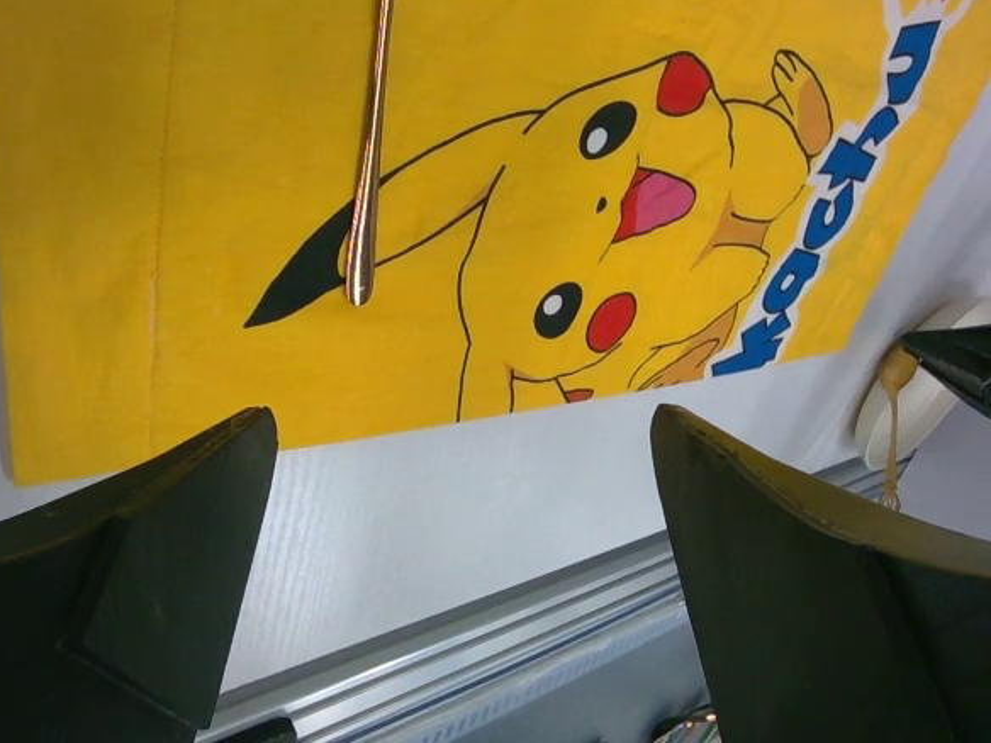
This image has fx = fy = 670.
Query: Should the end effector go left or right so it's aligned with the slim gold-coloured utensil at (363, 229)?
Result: Left
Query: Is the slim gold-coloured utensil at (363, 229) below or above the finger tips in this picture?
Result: Above
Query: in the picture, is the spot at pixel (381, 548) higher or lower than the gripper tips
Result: Lower
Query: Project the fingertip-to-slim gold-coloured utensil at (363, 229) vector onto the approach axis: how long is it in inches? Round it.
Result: Approximately 4 in
